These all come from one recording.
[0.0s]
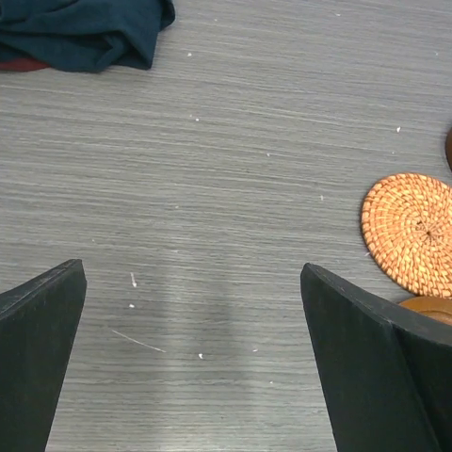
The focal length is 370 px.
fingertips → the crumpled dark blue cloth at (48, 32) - 9.7 in
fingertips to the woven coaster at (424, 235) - 9.0 in
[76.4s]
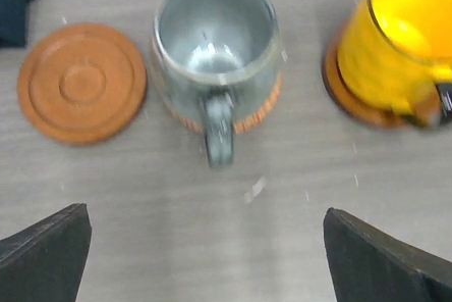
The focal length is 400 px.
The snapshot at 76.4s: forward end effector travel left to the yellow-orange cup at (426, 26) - 7.6 in
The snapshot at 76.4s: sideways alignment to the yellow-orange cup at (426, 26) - 6.5 in to the right
